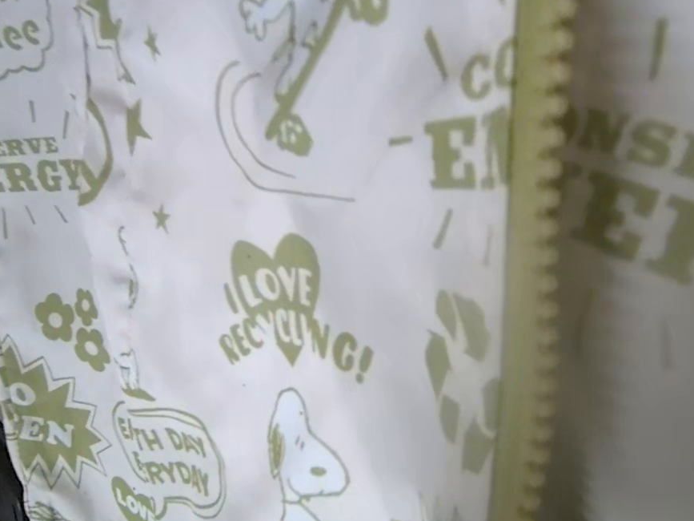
Question: how far behind pixel 380,176, depth-wise, is pixel 294,269?
Answer: about 0.9 inches

Question: How far back from the lens is pixel 623,253?
Answer: about 2.9 inches

Question: Looking at this photo, what's the depth of pixel 64,474?
Answer: about 9.2 inches

Question: What's the range from the camera to pixel 564,418?
Answer: about 3.3 inches

Question: From where this photo was taken, how far away is pixel 504,191?
Answer: about 3.3 inches

